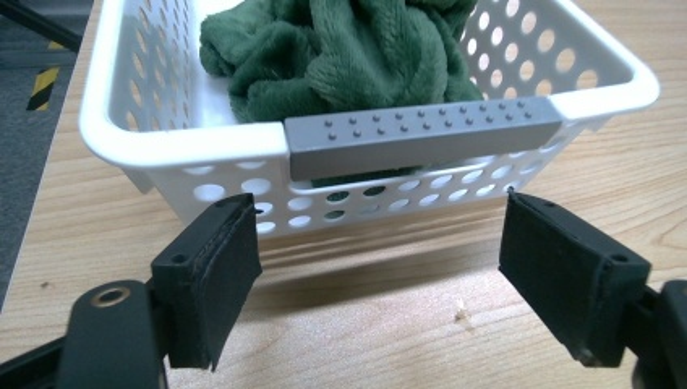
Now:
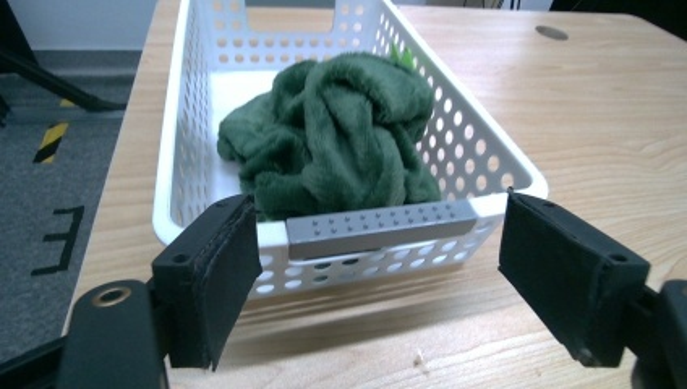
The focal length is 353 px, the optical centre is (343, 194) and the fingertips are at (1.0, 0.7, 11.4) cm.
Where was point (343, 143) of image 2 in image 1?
[362, 29]
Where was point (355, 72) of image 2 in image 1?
out of view
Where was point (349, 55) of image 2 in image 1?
out of view
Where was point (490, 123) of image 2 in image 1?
[565, 5]
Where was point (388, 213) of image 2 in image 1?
[435, 111]
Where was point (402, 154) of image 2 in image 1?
[444, 46]
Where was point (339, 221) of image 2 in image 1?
[364, 121]
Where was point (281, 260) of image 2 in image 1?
[281, 184]
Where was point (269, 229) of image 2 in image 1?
[260, 133]
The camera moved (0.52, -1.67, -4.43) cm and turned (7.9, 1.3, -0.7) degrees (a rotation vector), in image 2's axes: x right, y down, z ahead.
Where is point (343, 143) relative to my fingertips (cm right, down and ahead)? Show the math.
In image 1: (362, 29)
Lens distortion: small
Corrected for the turn = (362, 29) rotated by (-7.9, -1.3, 0.7) degrees = (355, 85)
Parallax in y = 85 - 143 = -58 px
Pixels from centre = 85 - 194 = -109 px
Depth = (focal length × move down - pixels from centre × move ahead) / parallax = (353 × (-1.67) - (-109) × (-4.43)) / (-58) = (-589.51 - 482.87) / (-58) = -1072.38 / (-58) = 18.5 cm
Right of the camera = (x - centre x) × depth / focal length = (343 - 343) × 18.5 / 353 = 0.0 cm
Down from the camera = (y - centre y) × depth / focal length = (143 - 194) × 18.5 / 353 = -2.7 cm
Offset = (right, down, depth) - fingertips = (0.0, -2.7, 18.5) - (1.0, 0.7, 11.4) = (-1.0, -3.4, 7.1) cm
Between the fingers? no
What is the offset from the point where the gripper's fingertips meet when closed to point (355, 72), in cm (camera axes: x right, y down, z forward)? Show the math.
In image 1: out of view, so can't triangulate
Depth ≈ 17.8 cm
Right of the camera = (x - centre x) × depth / focal length = (355 - 343) × 17.8 / 353 = 0.6 cm
Down from the camera = (y - centre y) × depth / focal length = (72 - 194) × 17.8 / 353 = -6.2 cm
Offset = (right, down, depth) - fingertips = (0.6, -6.2, 17.8) - (1.0, 0.7, 11.4) = (-0.4, -6.9, 6.4) cm
Between the fingers? no
